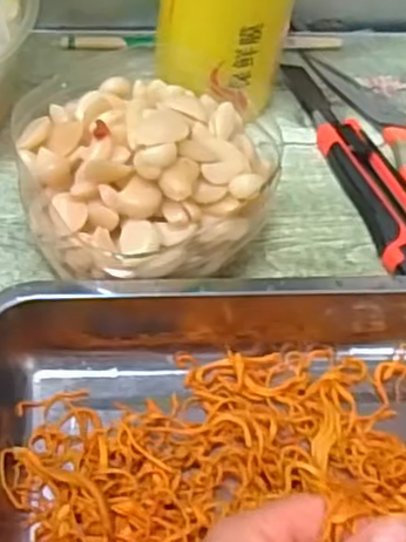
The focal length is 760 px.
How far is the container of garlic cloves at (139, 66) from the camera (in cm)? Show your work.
Opposite edges: (17, 164), (281, 164)
Real size ≈ 16.2 cm
Apparent size = 281 - 17 = 264 px
Distance from the camera = focal length * real size / apparent size = 760 * 16.2 / 264 = 46.6 cm
